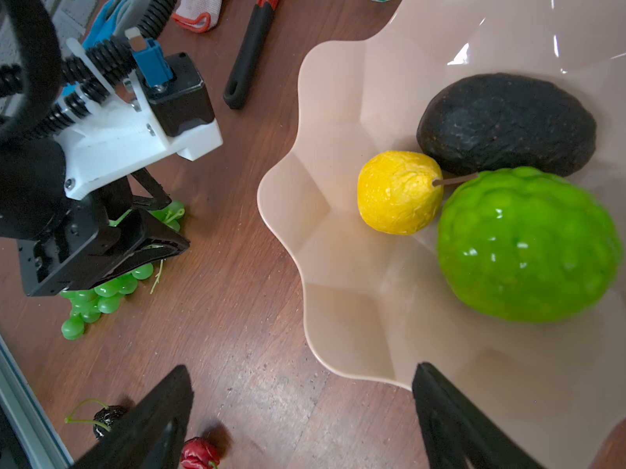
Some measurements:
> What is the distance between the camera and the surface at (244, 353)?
about 9.2 inches
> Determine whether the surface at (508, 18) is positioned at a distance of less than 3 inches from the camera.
no
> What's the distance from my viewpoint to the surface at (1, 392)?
about 13.0 inches
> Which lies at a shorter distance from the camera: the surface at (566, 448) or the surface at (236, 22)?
the surface at (566, 448)
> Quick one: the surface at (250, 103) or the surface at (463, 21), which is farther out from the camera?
the surface at (250, 103)
